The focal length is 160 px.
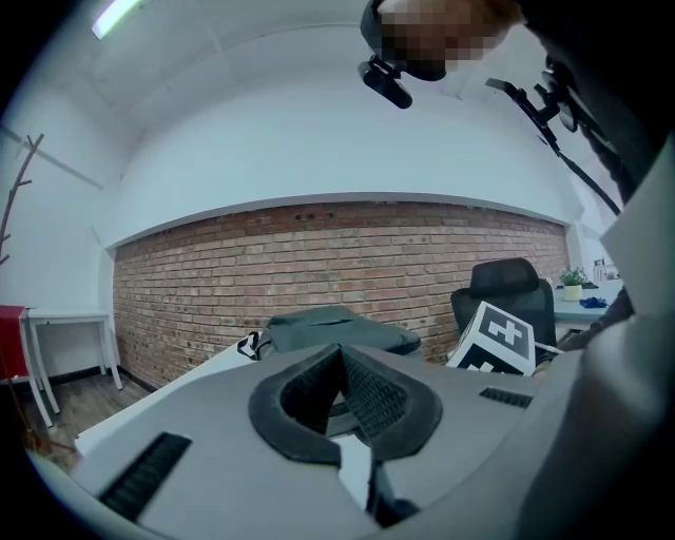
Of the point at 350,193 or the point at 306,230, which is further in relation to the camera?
the point at 306,230

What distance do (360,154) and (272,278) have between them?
86.1 centimetres

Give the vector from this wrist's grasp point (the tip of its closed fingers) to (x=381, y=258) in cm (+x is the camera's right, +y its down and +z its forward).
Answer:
(22.6, -10.3, 75.4)

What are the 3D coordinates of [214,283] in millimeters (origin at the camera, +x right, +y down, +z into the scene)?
(-765, 95, 839)

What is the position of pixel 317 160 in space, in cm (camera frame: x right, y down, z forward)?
(-11.6, -59.5, 78.7)

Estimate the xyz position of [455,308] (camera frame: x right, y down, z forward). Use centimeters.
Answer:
(57.9, 20.3, 68.3)

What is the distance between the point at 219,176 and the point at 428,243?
1345 mm

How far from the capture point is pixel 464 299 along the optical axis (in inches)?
26.10

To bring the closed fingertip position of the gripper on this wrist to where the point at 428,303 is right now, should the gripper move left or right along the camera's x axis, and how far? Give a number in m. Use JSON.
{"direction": "right", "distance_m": 0.504}

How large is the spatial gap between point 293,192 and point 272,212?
0.222 meters

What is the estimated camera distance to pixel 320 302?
2.727 feet

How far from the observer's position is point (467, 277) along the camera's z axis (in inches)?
33.51

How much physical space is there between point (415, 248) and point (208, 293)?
1.287m

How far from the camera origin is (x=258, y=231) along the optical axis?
88.2 centimetres

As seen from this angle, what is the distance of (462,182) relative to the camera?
79.3cm

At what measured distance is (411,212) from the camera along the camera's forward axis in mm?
904

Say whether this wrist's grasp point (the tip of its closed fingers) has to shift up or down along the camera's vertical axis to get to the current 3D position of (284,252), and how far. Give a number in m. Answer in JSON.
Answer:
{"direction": "up", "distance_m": 0.139}

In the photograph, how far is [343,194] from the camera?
784 mm

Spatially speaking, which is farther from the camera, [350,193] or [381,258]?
[381,258]

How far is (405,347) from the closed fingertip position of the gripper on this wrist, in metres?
0.206

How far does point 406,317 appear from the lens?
821 millimetres

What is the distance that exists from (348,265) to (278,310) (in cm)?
45.3

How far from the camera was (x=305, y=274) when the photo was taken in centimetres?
85.0

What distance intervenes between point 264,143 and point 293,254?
74.4cm
